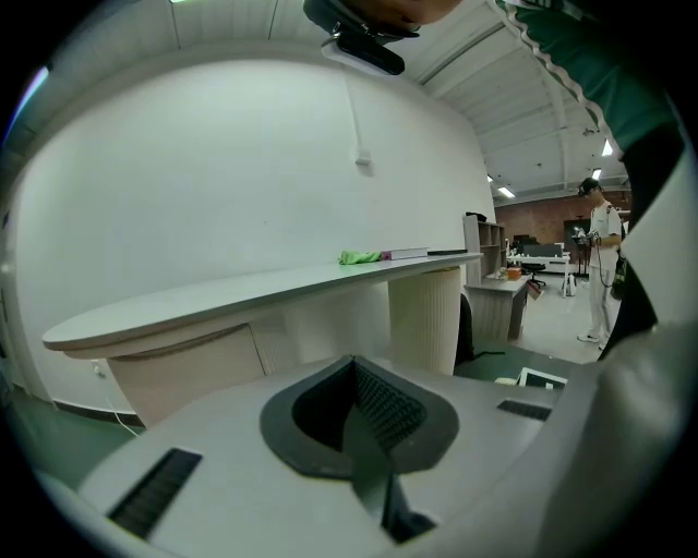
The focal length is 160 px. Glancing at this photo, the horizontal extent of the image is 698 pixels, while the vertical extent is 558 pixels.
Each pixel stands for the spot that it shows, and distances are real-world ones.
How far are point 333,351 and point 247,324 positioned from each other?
66.0cm

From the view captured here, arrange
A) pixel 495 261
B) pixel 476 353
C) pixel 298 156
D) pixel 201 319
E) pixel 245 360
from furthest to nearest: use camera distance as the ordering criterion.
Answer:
pixel 495 261
pixel 476 353
pixel 298 156
pixel 245 360
pixel 201 319

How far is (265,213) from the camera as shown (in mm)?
615

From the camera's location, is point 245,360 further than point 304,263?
No

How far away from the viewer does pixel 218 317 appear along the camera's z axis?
0.130m

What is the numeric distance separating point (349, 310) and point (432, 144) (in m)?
1.384

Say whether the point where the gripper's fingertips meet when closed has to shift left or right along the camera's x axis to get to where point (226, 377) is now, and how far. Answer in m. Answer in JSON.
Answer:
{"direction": "left", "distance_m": 0.173}

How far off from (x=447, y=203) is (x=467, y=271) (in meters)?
0.604

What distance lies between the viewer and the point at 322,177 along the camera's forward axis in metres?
0.697

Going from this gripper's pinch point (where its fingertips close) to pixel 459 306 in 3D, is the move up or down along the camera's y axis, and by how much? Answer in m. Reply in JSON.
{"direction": "down", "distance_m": 0.058}

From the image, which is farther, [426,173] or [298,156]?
[426,173]

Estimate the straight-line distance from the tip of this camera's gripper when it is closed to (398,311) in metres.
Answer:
0.493

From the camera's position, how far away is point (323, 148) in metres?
0.686

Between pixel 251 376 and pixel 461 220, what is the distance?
61.92 inches

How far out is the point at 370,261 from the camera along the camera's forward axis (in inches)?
18.75

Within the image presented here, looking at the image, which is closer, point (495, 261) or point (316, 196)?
point (316, 196)

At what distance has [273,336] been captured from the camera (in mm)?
263

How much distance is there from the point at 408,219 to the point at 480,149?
1.852 m

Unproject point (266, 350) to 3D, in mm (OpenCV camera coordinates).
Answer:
(-132, 117, 234)

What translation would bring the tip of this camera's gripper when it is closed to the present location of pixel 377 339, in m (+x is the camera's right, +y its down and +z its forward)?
(0.154, 0.301, 0.785)

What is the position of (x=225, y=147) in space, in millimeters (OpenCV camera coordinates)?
(-542, -568, 504)

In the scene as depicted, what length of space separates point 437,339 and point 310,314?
0.530 metres

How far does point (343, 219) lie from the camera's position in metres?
0.753

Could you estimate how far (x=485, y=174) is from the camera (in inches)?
56.31

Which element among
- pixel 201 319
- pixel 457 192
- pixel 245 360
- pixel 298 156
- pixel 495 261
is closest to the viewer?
pixel 201 319

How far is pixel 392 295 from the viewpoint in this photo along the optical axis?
591 mm

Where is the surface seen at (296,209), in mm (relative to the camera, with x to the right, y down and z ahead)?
(-230, -292, 664)
